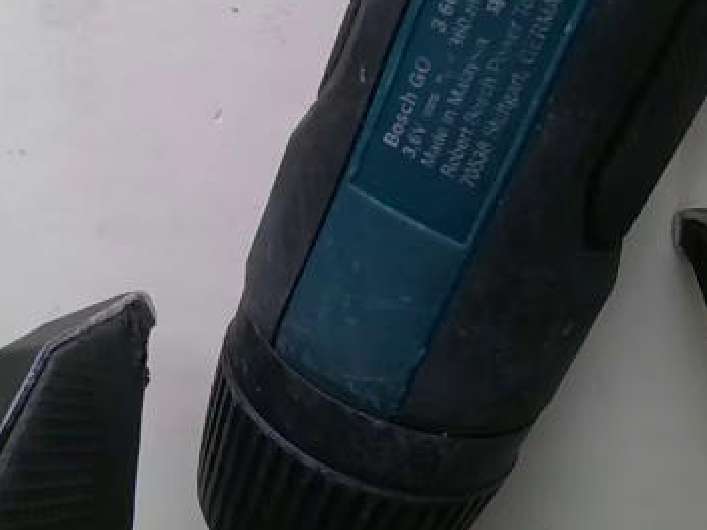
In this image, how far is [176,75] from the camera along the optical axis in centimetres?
11.3

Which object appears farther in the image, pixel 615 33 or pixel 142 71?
pixel 142 71

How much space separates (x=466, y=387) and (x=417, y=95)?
0.107ft

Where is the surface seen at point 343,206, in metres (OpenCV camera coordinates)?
(-0.001, -0.006, 0.082)

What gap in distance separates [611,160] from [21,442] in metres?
0.061

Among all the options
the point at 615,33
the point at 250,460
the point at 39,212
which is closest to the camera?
the point at 615,33

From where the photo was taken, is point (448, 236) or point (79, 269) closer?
point (448, 236)

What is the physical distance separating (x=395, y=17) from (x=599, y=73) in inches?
0.78

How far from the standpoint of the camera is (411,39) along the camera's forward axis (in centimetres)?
7.4

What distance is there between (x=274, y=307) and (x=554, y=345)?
1.24 inches

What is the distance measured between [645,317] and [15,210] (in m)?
0.097

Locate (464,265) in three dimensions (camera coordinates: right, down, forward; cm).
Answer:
(1.1, 0.0, 8.2)

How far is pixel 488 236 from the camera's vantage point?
80mm

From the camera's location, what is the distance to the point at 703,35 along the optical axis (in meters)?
0.075

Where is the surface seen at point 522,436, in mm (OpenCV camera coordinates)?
(20, 20, 96)

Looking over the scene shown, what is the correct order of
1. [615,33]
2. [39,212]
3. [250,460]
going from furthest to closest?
[39,212] > [250,460] > [615,33]

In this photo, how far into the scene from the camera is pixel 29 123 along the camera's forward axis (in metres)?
0.120

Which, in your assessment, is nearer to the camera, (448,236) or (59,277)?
(448,236)

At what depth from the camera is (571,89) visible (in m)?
0.073

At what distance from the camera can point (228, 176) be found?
0.118 metres

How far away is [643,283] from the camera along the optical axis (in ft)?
0.347

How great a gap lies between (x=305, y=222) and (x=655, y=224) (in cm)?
4.9

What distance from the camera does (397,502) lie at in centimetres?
9.2
